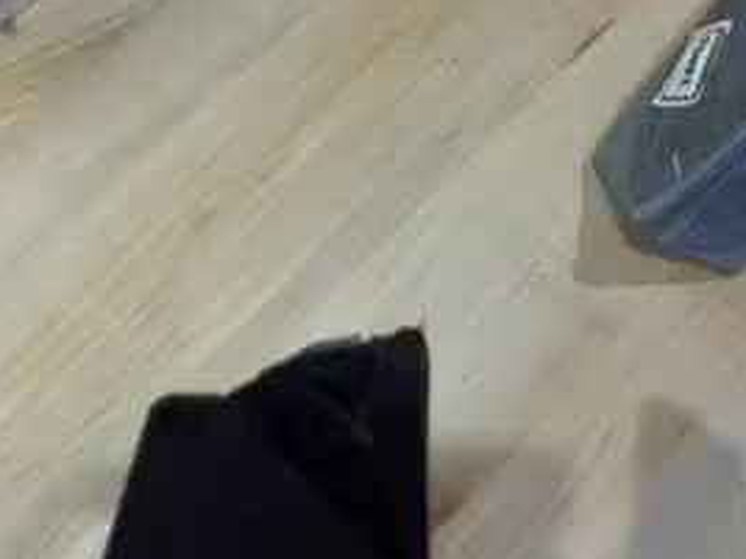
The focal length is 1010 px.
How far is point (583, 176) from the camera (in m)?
0.41
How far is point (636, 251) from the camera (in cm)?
40.4
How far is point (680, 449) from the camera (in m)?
0.39
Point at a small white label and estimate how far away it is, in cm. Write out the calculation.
Location: (683, 84)
Endpoints: (672, 108), (719, 23)
Size in pixels = √((719 - 672)² + (108 - 23)²) = 97 px
True size ≈ 3.8 cm
Depth = focal length · true size / size in pixels = 1010 · 3.8 / 97 = 39.6 cm
